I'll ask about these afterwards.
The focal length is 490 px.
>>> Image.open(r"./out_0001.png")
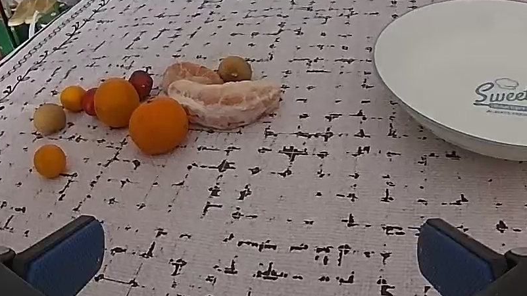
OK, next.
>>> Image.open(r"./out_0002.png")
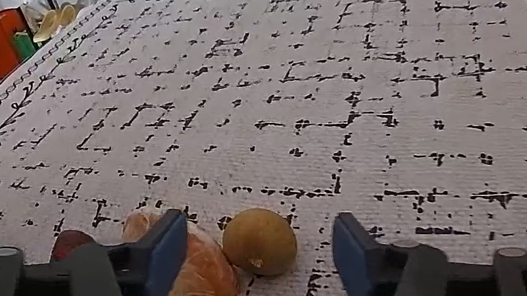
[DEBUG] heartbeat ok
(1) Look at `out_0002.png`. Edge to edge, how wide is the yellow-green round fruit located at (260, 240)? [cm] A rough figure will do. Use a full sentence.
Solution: The yellow-green round fruit located at (260, 240) measures 3 cm across.
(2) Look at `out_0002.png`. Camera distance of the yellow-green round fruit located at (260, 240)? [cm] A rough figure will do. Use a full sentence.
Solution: The yellow-green round fruit located at (260, 240) sits 17 cm from the camera.
